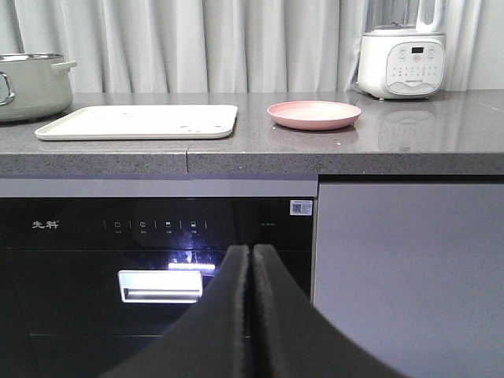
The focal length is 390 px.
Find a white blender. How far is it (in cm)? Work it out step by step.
Position in the image: (402, 64)
Edges: (361, 49), (444, 49)
Span in the image = 444 - 361 = 83 px
Actual span ~ 21.1 cm
Distance from the camera = focal length * actual span / span in the image = 390 * 21.1 / 83 = 99.1 cm
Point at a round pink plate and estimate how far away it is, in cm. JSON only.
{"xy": [326, 109], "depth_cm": 89.7}
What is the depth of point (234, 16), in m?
1.16
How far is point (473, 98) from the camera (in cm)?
107.7
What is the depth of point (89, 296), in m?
0.79
